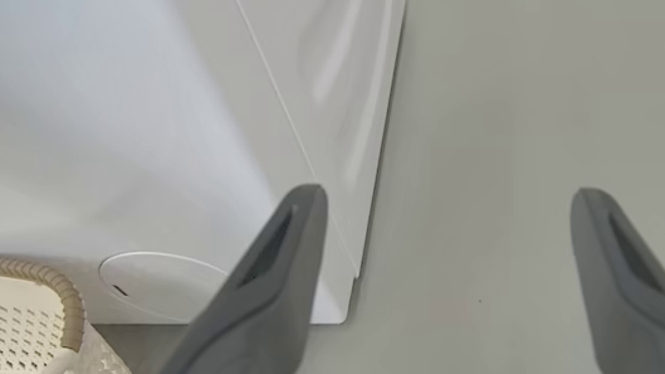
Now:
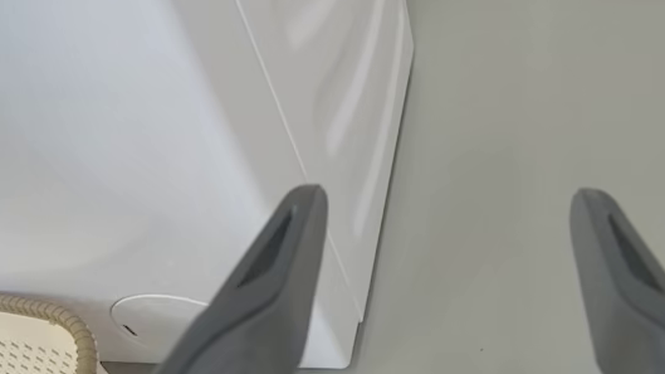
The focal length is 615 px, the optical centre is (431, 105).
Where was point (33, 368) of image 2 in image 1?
[24, 332]
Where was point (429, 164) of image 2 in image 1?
[424, 117]
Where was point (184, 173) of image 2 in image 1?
[162, 121]
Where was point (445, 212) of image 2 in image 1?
[441, 164]
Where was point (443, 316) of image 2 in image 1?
[441, 268]
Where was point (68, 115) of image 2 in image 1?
[35, 61]
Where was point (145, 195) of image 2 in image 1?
[124, 147]
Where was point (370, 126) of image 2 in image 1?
[361, 78]
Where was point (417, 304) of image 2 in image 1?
[415, 257]
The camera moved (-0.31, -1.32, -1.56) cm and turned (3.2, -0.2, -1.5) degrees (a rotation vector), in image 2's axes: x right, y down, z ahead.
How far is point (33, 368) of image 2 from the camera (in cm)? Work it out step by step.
Same point in image 1: (24, 332)
Lens distortion: too large to triangulate
Depth ≈ 43.0 cm
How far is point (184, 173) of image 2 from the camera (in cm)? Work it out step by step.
Same point in image 1: (162, 121)
Lens distortion: small
With the camera's turn undone = (162, 121) rotated by (-3.2, 0.2, 1.5) degrees = (163, 148)
Shift in y = 148 - 173 = -25 px
Pixels from centre = 148 - 105 = 43 px
Depth = (focal length * move down - pixels from centre * move ahead) / shift = (615 * (-1.32) - 43 * (-1.56)) / (-25) = (-811.8 - (-67.08)) / (-25) = -744.72 / (-25) = 29.8 cm
